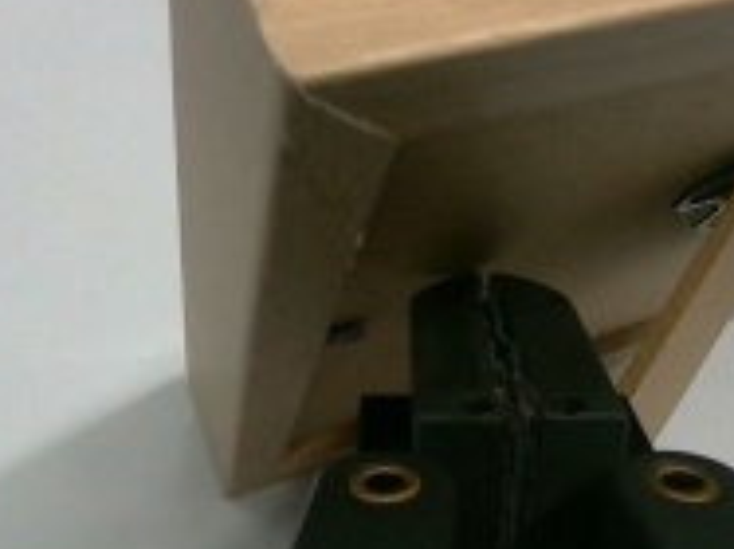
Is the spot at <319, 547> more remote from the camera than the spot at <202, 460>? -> No.
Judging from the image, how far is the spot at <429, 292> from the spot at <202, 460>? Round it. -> 8 centimetres.
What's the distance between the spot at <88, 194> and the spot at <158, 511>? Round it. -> 9 centimetres.
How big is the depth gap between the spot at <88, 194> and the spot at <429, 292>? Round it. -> 11 centimetres.
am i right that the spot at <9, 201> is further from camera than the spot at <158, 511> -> Yes.
